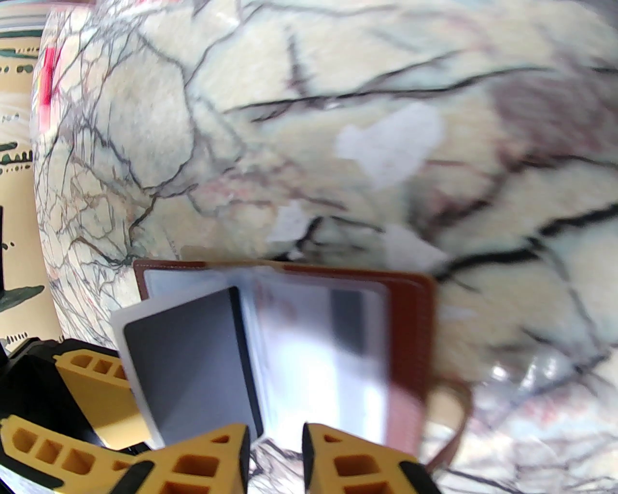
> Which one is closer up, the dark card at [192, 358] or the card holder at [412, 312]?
The card holder is nearer.
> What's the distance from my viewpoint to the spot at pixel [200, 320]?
4.8 inches from the camera.
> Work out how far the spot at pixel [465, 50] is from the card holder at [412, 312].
About 3.3 inches, straight-line.
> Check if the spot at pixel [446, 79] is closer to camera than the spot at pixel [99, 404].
Yep.
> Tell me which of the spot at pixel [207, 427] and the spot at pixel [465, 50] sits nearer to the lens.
the spot at pixel [465, 50]
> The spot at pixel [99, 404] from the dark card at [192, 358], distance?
Somewhere around 2.1 inches.
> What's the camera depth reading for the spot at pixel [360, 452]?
It's about 2.5 inches away.
